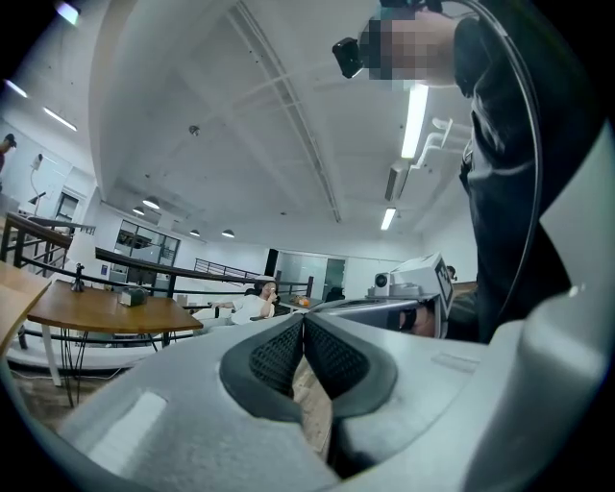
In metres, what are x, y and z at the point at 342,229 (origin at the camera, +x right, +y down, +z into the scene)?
(1.426, -0.563, 5.393)

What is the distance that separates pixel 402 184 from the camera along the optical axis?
6.836 ft

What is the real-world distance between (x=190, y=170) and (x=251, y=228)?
3.592 meters

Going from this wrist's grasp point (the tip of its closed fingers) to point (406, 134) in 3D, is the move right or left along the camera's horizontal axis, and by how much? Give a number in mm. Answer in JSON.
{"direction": "right", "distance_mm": 1198}

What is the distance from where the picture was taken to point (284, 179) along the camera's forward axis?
12.327ft

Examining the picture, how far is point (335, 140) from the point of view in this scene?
7.438ft

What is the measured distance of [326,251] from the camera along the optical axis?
545.6cm

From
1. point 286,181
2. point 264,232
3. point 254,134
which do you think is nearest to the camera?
point 254,134

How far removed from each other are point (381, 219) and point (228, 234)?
237.36 inches

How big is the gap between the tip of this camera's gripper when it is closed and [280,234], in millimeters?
6131

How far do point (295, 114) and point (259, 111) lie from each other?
0.712 m

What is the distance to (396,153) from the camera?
2149mm

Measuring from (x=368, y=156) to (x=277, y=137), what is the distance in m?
1.823

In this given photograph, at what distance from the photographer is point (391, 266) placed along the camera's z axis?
448.0 cm

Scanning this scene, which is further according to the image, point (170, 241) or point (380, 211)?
point (170, 241)

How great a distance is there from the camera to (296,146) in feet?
8.626

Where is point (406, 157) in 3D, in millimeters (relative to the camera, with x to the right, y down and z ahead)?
(1389, -1187, 1566)

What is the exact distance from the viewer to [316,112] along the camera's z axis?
179.7 cm

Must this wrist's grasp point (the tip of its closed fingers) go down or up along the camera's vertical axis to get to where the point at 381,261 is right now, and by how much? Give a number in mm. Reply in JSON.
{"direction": "down", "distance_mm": 566}

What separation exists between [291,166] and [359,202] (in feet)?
7.199

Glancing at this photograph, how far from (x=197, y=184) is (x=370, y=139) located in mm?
5432

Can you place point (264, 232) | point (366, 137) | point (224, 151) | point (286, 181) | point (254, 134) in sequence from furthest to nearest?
point (264, 232) → point (286, 181) → point (224, 151) → point (254, 134) → point (366, 137)

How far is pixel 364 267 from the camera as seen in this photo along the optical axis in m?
4.862

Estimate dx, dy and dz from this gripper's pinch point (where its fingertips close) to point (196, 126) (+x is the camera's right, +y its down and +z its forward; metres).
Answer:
(-1.626, -1.814, 1.390)

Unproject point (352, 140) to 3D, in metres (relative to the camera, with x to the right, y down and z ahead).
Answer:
(0.837, -1.836, 2.195)

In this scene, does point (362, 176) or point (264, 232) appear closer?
point (362, 176)

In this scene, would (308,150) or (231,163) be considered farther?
(231,163)
